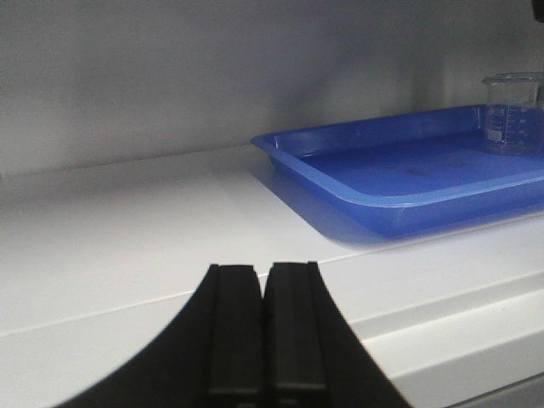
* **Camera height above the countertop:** 0.120m.
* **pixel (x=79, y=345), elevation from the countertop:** 0.000m.
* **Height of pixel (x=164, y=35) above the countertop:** 0.150m.
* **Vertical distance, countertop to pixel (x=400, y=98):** 0.035m.
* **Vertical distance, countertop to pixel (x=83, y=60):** 0.128m.
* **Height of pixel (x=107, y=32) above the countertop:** 0.157m.
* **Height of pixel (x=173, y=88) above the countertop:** 0.086m.
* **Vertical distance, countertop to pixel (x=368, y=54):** 0.105m.
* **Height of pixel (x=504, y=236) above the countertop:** 0.000m.
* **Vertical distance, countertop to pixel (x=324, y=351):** 0.068m.
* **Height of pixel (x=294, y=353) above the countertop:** 0.068m.
